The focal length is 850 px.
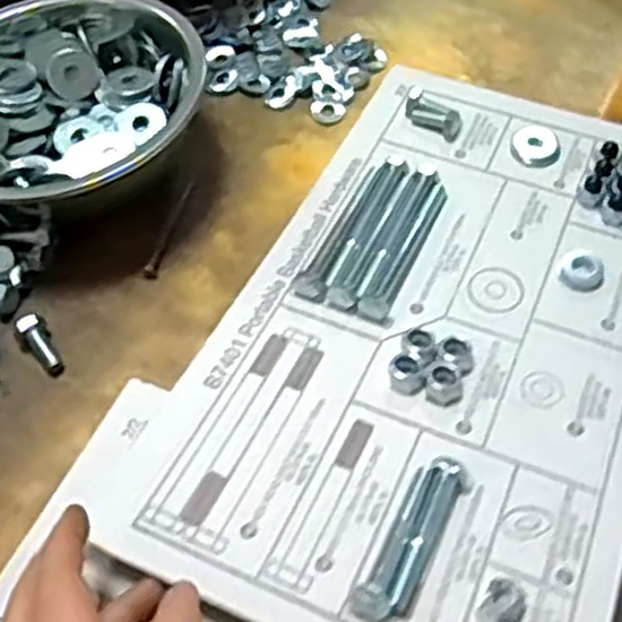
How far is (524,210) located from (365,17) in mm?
222

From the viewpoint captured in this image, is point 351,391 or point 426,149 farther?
point 426,149

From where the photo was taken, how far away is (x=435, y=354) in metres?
0.438

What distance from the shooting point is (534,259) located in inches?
19.16

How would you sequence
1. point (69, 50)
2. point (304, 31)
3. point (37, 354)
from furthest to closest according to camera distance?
point (304, 31)
point (69, 50)
point (37, 354)

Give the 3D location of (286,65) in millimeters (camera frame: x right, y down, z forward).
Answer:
(-17, -176, 595)

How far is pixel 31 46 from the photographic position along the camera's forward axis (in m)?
0.529

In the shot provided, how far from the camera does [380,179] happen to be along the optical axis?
0.520m

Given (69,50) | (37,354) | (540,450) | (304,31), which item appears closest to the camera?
(540,450)

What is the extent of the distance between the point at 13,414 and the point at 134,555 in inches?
4.67

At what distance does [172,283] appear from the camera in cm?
49.0

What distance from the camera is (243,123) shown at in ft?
1.860

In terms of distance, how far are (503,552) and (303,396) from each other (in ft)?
0.400

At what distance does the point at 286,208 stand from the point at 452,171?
10.8 cm

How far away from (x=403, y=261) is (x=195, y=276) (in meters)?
0.120

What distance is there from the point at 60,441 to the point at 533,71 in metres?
0.402

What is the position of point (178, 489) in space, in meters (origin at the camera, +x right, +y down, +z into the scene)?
(-0.061, 0.081, 0.403)

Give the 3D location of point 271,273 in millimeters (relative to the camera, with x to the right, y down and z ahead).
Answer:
(-22, -22, 490)

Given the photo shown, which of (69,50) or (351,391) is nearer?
(351,391)

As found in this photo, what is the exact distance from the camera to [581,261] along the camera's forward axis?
0.481 metres

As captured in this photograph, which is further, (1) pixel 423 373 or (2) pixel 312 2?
(2) pixel 312 2

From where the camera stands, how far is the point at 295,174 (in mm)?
541

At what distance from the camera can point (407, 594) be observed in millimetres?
363
